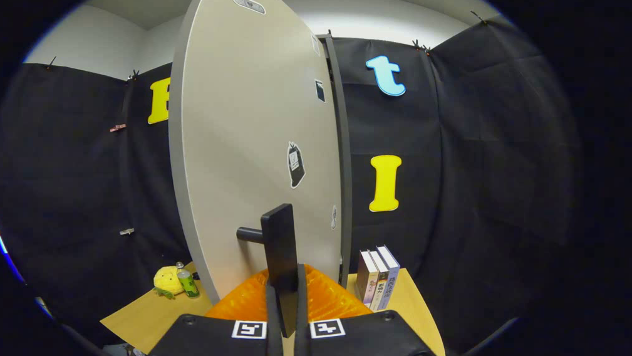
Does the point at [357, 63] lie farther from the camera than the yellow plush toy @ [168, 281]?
yes

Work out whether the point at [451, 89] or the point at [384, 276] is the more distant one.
That's the point at [451, 89].

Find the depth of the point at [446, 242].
Roughly 92.2 cm.

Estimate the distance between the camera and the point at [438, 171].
99.1 cm from the camera.

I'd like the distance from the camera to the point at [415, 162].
Approximately 97.7 cm.

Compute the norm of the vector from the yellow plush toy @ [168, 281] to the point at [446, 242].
Straight line: 135.5 cm.

